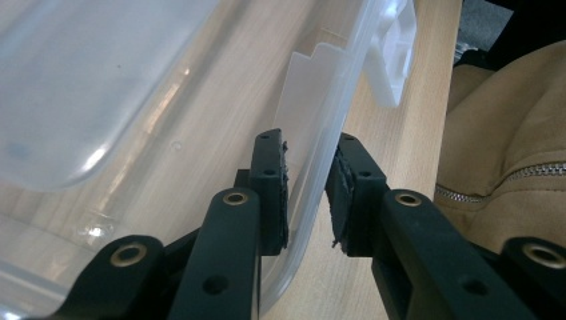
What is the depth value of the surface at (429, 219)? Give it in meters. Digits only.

0.069

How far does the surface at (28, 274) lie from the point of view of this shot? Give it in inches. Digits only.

5.5

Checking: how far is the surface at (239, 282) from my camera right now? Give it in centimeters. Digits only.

5.3

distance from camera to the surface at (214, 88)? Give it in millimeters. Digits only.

199

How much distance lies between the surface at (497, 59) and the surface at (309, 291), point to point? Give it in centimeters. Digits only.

40.4

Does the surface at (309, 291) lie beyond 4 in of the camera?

yes

